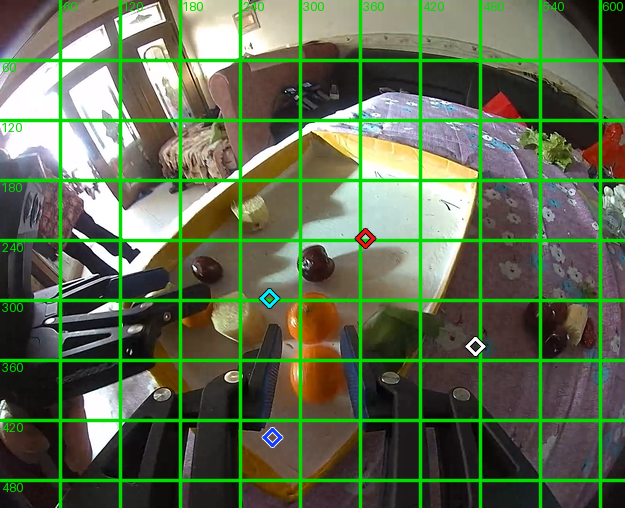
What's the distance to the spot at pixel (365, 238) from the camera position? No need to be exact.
~0.21 m
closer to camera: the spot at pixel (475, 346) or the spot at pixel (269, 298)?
The spot at pixel (475, 346)
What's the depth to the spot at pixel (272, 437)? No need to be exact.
~0.13 m
